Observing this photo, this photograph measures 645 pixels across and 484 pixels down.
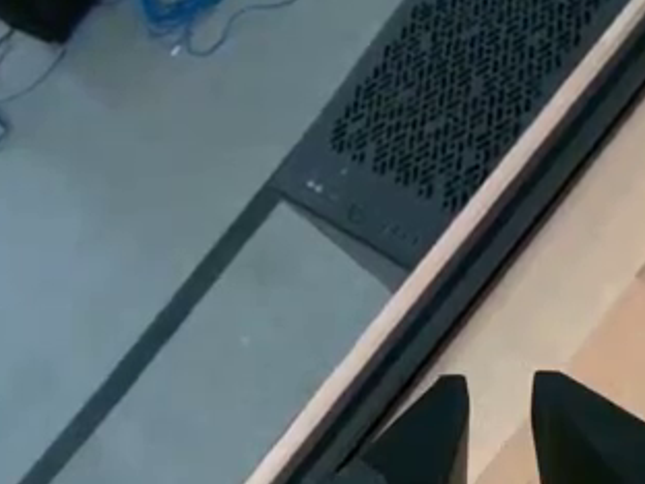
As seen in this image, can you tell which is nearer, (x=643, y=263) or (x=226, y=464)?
(x=643, y=263)

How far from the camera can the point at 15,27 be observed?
2.258m

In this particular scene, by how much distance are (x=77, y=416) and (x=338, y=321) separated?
0.669 meters

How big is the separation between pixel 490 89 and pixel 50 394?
138.5 centimetres

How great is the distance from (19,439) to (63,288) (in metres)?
0.372

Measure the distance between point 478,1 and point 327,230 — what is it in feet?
0.936

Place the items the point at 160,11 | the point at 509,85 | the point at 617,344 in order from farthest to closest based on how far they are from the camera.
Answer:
the point at 160,11 > the point at 509,85 > the point at 617,344

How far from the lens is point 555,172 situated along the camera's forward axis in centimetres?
32.1

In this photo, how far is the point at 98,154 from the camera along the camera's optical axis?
1.955 m

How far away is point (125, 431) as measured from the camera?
4.935 ft

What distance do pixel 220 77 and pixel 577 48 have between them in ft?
4.404

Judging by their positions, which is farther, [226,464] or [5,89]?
[5,89]

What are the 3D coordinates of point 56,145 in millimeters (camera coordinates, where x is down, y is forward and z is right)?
(-264, 2064, -729)

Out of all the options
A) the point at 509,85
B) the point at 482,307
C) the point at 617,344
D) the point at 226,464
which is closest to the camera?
the point at 617,344

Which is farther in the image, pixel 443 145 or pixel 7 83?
pixel 7 83

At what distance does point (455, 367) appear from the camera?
0.315m

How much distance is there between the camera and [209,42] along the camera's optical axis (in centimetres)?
192.1

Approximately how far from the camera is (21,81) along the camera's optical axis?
229.4 cm

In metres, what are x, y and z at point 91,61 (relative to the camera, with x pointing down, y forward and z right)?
(-0.526, 2.156, -0.659)

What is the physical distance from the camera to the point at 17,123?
7.259 ft

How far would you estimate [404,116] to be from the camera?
0.682 m

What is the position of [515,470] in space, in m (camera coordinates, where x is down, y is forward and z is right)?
(0.101, 0.281, 0.085)

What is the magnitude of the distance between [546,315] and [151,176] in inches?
63.23
